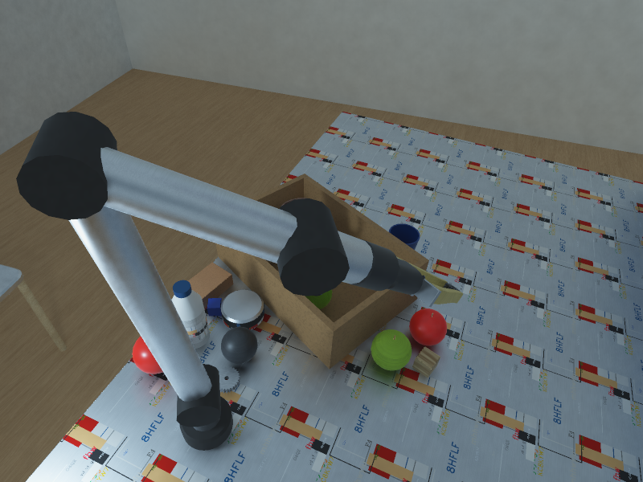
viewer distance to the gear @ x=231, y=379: 78.2 cm
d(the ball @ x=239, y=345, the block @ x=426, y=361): 33.9 cm
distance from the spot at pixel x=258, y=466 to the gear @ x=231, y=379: 15.4 cm
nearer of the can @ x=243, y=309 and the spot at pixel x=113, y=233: the spot at pixel x=113, y=233
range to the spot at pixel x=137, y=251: 42.9 cm
